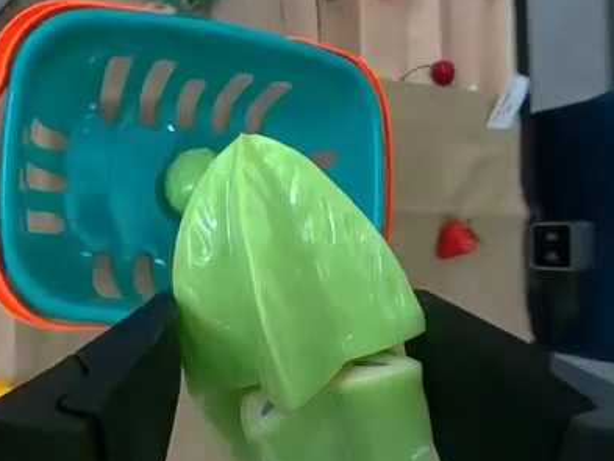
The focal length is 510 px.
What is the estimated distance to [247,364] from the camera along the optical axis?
0.093 metres

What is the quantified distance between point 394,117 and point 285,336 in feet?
1.262

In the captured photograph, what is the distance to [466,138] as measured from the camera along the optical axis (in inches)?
19.11

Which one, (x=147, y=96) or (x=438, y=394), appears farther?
(x=147, y=96)

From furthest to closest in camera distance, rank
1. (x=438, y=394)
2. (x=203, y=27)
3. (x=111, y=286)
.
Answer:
(x=111, y=286)
(x=203, y=27)
(x=438, y=394)

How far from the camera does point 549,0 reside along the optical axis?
1.909 meters

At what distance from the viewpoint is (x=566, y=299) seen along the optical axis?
508 millimetres

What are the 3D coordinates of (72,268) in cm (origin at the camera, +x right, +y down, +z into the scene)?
(-14.5, 2.3, 30.1)

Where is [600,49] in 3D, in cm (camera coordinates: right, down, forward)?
(111.3, -69.2, 203.1)

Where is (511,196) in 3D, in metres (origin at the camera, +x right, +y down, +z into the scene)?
(0.196, -0.033, 0.510)

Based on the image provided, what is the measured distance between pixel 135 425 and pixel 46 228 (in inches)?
11.01

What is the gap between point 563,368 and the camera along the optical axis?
75 mm

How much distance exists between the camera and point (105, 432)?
0.196 ft

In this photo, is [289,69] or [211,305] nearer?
[211,305]

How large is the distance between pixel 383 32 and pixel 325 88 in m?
0.152

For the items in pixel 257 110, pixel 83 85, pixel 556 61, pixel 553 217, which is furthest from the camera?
pixel 556 61

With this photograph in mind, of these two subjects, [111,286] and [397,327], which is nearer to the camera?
[397,327]

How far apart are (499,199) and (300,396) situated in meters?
0.455

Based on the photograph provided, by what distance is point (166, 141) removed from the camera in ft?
1.146

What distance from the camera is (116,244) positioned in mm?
331

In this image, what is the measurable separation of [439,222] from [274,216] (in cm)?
38.9

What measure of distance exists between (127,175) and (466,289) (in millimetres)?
316

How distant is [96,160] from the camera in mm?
327
